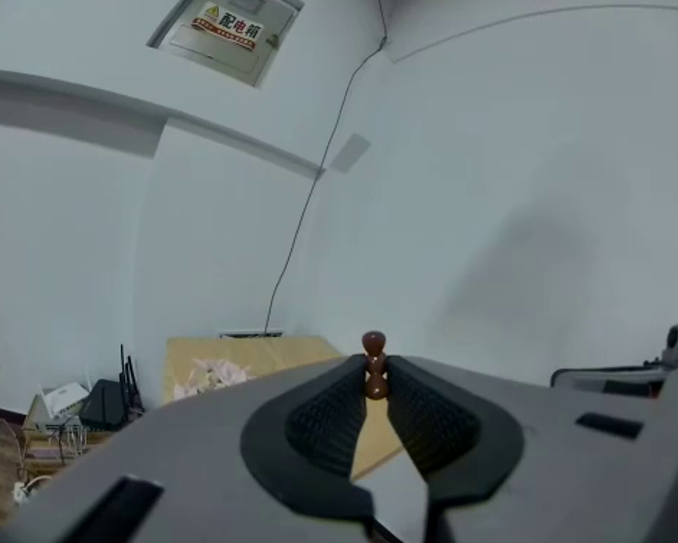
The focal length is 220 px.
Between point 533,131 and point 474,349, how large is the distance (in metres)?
0.612

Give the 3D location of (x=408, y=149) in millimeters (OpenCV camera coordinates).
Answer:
(246, -453, 698)

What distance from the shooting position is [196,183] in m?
0.696

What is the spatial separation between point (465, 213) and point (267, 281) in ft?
2.704

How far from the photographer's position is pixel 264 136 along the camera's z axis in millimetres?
735

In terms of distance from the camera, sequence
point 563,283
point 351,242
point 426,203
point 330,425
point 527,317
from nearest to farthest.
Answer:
point 330,425
point 563,283
point 527,317
point 426,203
point 351,242

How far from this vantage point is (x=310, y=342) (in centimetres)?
93.5

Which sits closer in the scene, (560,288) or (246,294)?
(560,288)

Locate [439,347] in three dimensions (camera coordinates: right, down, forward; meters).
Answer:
(0.279, 0.224, 0.564)

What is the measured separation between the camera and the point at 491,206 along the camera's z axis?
467 millimetres

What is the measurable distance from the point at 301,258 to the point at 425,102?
855 mm

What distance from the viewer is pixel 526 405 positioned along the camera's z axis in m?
0.045

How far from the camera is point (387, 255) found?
0.739 m

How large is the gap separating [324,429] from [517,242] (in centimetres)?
56.8

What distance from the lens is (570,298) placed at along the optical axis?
31.4 centimetres

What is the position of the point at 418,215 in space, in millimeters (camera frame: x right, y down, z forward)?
(253, -180, 650)

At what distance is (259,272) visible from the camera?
0.932 m

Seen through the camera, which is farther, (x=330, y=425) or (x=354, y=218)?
(x=354, y=218)

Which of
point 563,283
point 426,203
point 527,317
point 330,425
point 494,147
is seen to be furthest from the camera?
point 426,203

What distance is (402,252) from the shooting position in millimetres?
691

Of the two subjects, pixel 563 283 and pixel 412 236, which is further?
pixel 412 236

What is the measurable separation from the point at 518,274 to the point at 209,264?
1.006 meters

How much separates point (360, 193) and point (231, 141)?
0.556 meters
